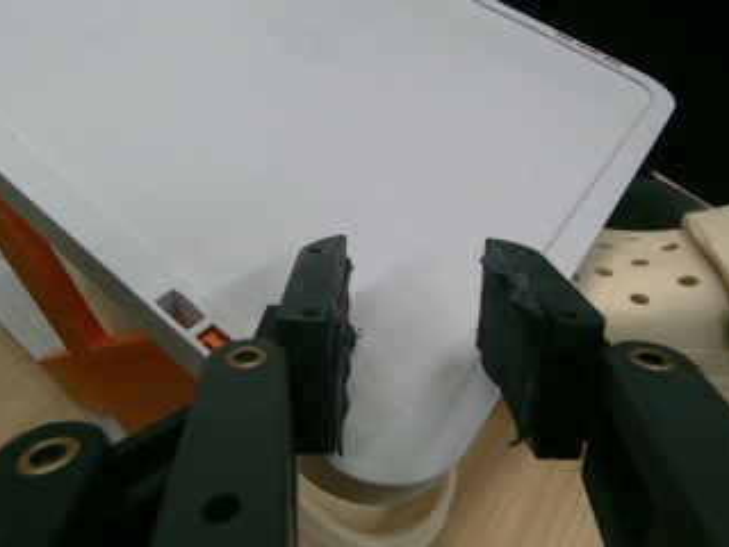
For this image, is the camera closer to the point at [600, 213] or not, when compared with the point at [374, 482]?
A) No
B) Yes
Answer: A
how far between the point at [586, 320] and the white shelf @ [283, 126]
A) 70 mm
B) 115 mm
C) 42 mm
D) 189 mm
Answer: B
How far is it from the point at [388, 404] over to the point at [242, 74]?
A) 75 mm
B) 127 mm
Answer: B
what is distance of the point at [242, 74] to the camera
A) 169 mm
B) 93 mm
Answer: A
How far apart, point to point, are the point at [600, 185] and the point at [600, 213] (millimeters)?
Answer: 17 mm
Range to the white shelf @ [283, 126]?
A) 155 mm
B) 265 mm
Answer: A
Report the depth value at the point at [698, 131].
A) 1121 mm
B) 518 mm
Answer: B
